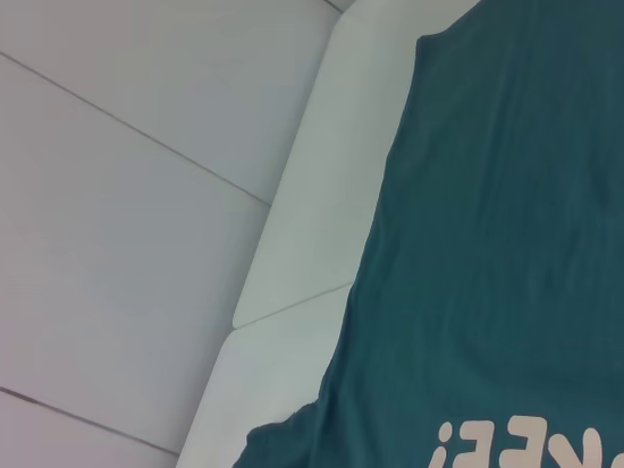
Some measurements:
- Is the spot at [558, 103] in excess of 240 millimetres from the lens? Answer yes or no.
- Yes.
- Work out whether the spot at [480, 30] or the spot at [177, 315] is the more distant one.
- The spot at [177, 315].
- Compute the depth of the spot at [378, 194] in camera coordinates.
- Approx. 718 millimetres.
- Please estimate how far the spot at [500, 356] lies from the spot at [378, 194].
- Approx. 312 millimetres.
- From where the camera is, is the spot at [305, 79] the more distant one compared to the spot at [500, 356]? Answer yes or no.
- Yes.
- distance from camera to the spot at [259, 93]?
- Approx. 1077 millimetres.
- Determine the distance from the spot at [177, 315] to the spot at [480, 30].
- Approx. 532 millimetres.
